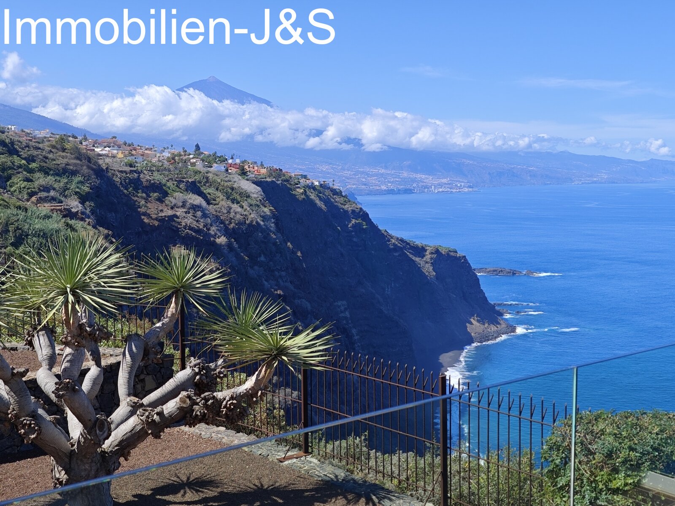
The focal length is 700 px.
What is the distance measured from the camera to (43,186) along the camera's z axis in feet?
98.7

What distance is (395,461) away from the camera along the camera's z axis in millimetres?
7410

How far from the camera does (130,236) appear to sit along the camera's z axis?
33.7m

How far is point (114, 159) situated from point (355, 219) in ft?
90.8

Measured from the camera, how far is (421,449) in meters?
21.2

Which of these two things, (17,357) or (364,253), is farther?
(364,253)

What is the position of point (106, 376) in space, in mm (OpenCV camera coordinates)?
(-2769, 1487, 8367)

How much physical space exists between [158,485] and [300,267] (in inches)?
1793

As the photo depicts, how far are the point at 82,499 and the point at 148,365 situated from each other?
255 inches

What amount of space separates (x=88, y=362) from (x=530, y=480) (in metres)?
5.66

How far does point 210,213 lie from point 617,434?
39.0 m

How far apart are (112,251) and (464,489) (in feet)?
15.3

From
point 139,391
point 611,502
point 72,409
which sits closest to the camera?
point 611,502

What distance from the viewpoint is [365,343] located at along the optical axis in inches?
2253

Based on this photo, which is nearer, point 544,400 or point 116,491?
point 116,491

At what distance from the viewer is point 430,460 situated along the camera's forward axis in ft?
23.4

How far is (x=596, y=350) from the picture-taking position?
219 feet

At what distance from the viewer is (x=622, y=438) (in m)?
3.97

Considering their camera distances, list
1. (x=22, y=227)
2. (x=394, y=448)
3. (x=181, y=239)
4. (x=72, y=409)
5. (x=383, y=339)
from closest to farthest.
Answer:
(x=72, y=409), (x=22, y=227), (x=394, y=448), (x=181, y=239), (x=383, y=339)

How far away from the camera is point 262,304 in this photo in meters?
8.79

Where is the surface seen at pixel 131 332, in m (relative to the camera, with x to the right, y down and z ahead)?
(-3.12, 1.20, 10.55)

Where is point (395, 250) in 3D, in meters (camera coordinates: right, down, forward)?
(6.15, -0.29, 73.88)

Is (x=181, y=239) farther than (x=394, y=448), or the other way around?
(x=181, y=239)
